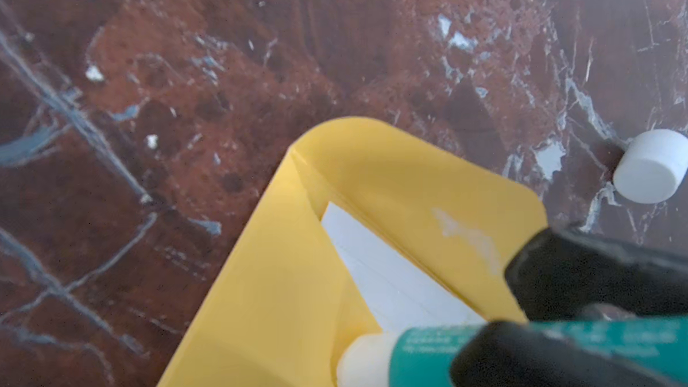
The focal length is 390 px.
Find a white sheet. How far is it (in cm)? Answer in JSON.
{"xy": [382, 269], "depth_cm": 11.3}
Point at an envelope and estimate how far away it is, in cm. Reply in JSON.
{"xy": [239, 328], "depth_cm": 9.0}
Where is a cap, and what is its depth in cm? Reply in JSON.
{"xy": [653, 170], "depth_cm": 16.8}
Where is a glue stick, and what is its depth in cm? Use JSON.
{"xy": [423, 376], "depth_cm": 7.9}
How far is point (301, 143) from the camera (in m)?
0.100
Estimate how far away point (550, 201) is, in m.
0.158
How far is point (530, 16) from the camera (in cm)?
15.1
